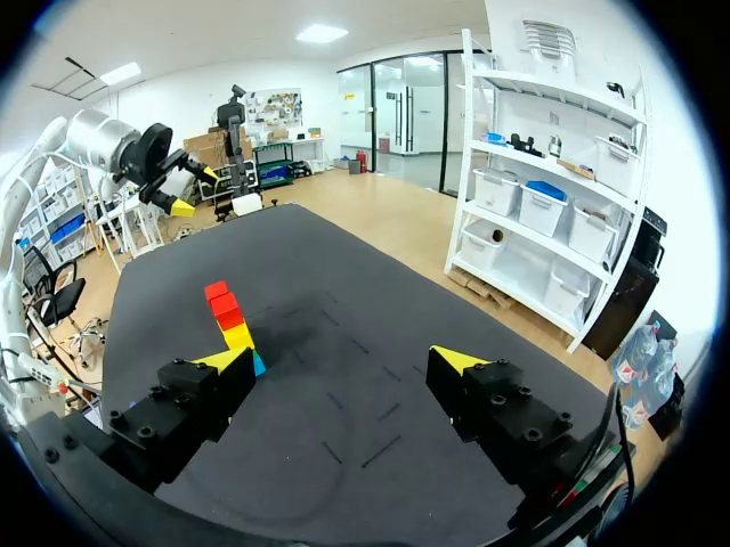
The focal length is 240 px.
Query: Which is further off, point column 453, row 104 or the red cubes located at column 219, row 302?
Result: Point column 453, row 104.
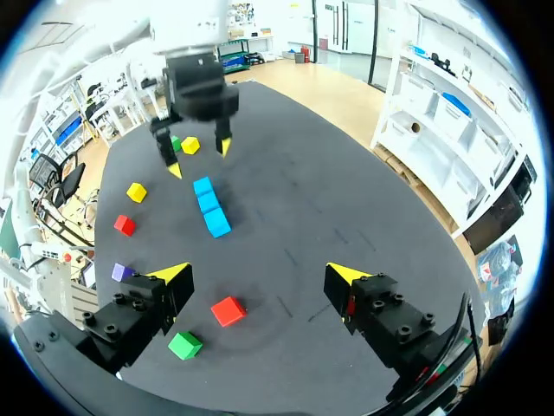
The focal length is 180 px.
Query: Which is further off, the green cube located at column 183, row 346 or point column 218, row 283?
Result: Point column 218, row 283.
